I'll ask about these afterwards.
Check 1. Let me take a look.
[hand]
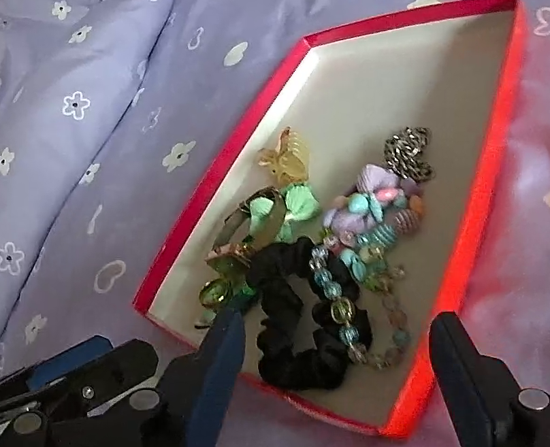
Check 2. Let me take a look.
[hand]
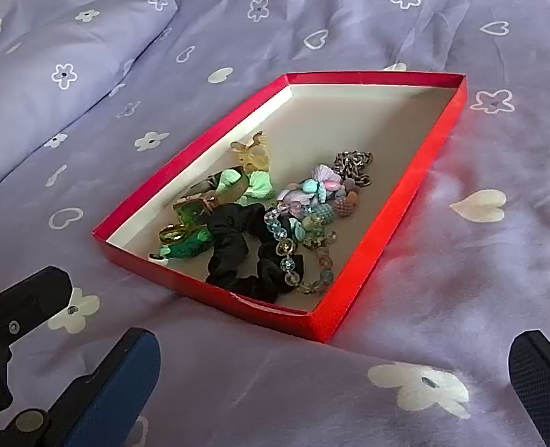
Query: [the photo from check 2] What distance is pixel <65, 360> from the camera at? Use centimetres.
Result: about 21.9 cm
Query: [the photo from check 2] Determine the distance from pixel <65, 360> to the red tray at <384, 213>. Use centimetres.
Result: about 20.8 cm
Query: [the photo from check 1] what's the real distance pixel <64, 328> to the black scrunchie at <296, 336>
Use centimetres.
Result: about 28.5 cm
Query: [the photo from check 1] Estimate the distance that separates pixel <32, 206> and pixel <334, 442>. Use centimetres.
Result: about 54.8 cm
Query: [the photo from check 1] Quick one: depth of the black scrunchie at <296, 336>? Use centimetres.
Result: about 20.2 cm
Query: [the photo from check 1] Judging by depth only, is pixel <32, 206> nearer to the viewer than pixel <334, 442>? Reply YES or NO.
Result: NO
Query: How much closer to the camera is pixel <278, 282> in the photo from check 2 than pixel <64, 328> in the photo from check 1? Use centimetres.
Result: 13.9 cm
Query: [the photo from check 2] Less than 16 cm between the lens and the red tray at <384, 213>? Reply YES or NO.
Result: NO
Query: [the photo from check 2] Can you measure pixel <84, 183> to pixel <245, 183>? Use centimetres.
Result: about 23.9 cm
